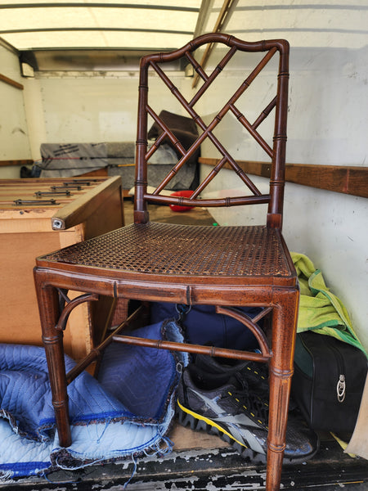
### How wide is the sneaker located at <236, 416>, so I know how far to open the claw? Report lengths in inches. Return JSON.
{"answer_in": 4.3}

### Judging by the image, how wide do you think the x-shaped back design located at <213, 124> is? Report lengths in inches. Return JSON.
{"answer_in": 15.1}

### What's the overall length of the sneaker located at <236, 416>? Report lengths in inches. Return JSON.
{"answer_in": 12.1}

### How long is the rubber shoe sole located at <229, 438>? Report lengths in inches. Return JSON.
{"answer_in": 11.6}

